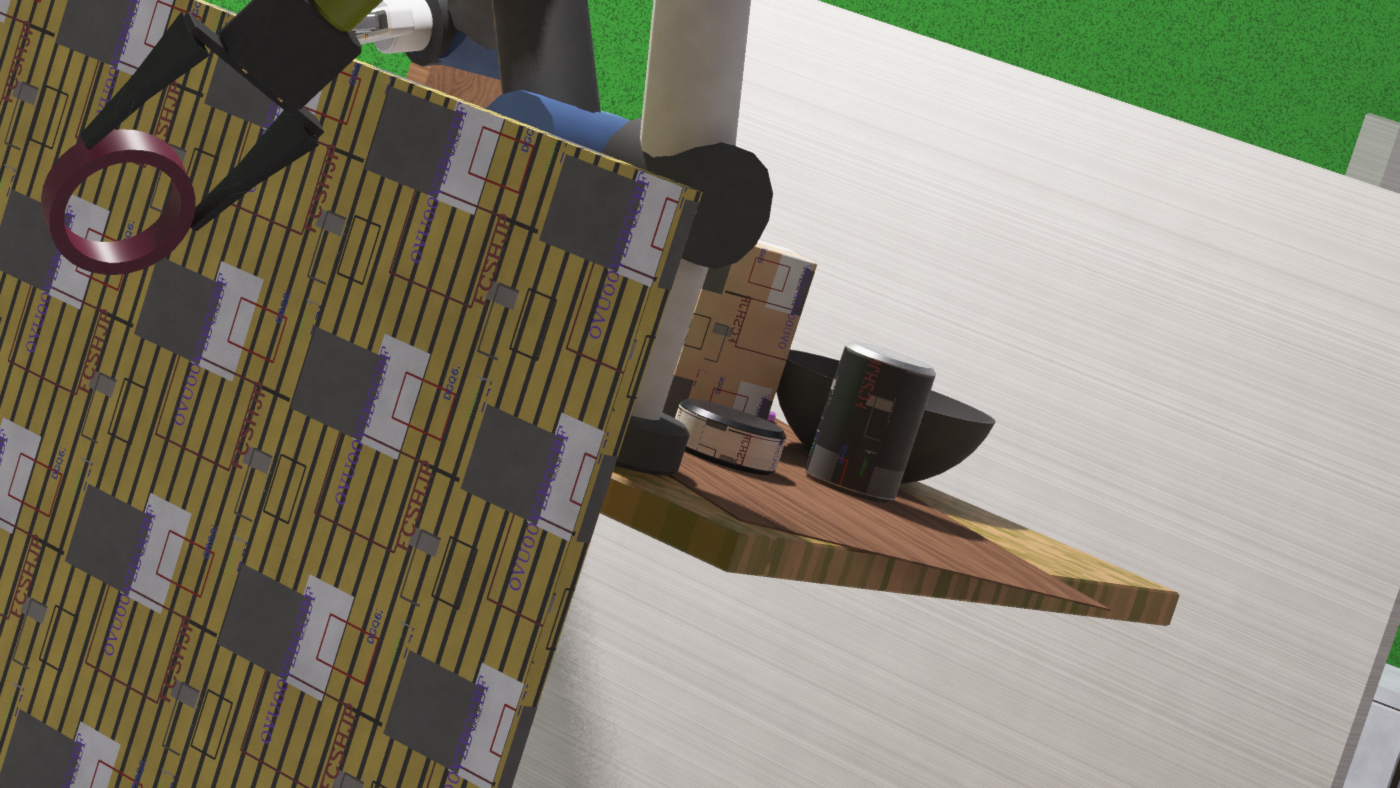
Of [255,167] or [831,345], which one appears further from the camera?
[831,345]

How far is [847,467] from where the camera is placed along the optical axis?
10.008 feet

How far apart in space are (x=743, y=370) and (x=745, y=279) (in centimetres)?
7.4

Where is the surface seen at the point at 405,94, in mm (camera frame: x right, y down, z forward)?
(-199, -202, 2689)

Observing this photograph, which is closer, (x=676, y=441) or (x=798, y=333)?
(x=676, y=441)

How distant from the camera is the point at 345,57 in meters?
2.53

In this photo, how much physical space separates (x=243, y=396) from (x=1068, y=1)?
3.52 metres

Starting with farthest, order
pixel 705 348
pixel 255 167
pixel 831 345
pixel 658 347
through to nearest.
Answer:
pixel 831 345 → pixel 705 348 → pixel 658 347 → pixel 255 167

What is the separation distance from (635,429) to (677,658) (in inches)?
41.49

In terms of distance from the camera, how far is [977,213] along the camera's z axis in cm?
366.5

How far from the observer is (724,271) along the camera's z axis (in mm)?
3146

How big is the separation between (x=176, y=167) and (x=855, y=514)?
65.7 cm

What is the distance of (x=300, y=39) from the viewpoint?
8.223 feet

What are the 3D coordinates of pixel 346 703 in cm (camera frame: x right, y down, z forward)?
(-23.6, 20.7, 266.1)

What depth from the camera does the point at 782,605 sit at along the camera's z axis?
375.8 cm

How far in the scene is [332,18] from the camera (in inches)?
98.57

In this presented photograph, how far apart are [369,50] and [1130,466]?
2.45m

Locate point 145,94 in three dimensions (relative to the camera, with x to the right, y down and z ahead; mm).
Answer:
(-348, -188, 2499)

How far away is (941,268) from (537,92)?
1.668 ft

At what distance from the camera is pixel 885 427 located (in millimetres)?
3047

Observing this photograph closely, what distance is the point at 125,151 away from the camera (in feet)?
8.26

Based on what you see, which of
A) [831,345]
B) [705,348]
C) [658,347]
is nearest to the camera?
[658,347]

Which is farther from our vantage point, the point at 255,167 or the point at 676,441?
the point at 676,441
